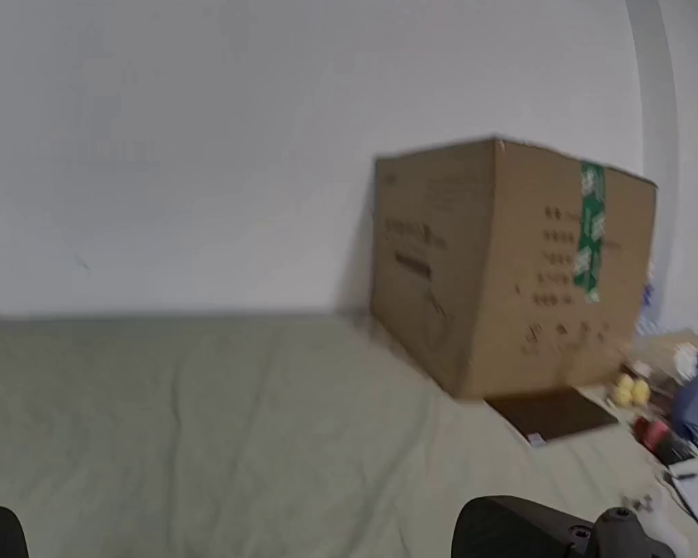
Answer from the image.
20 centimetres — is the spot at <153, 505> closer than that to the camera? no
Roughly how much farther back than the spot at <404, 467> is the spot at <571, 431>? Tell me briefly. 11.9 centimetres.
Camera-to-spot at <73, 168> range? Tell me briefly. About 92.5 centimetres.
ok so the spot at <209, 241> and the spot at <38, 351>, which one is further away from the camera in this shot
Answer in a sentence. My answer is the spot at <209, 241>.
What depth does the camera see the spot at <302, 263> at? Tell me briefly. Approximately 120.7 centimetres.
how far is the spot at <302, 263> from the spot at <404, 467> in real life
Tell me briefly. Roughly 80.2 centimetres in a straight line.
